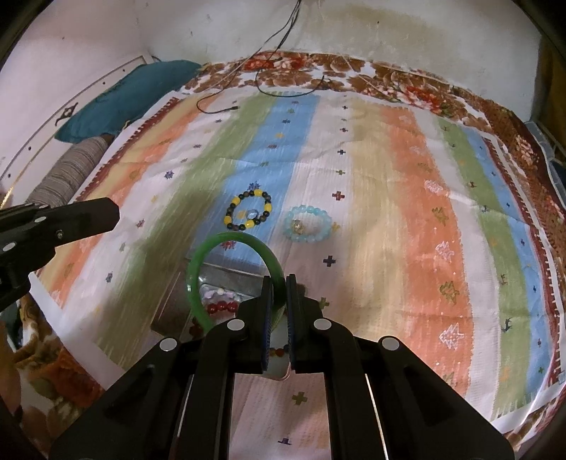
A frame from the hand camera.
Input: how far away is the spot at pixel (321,114) from the camera in this shot
I need it in cm.
Output: approximately 50.1 cm
Input: How distant is the spot at pixel (306,79) from the spot at pixel (167,269)? I need it in cm.
Output: approximately 76.0 cm
Input: Depth reading at the spot at pixel (327,117)? I need it in cm.
Output: approximately 49.4 cm
Input: From this vantage point, how far off is the spot at pixel (389,143)? I need it in cm.
Output: approximately 41.8 cm
Input: What's the z-distance of the spot at pixel (306,79) from the camera? I need it in cm.
Output: approximately 65.4 cm
